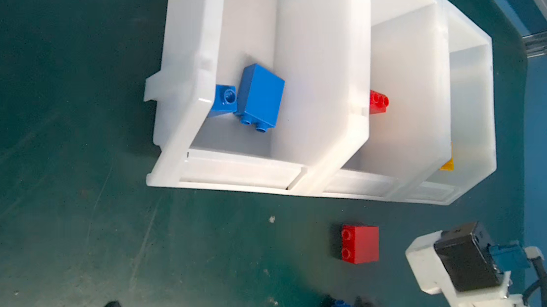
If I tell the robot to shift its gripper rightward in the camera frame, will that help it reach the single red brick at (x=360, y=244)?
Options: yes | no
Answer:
yes
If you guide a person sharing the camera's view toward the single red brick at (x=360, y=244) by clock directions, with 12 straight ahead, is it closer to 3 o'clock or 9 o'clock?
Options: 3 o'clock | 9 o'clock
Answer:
3 o'clock
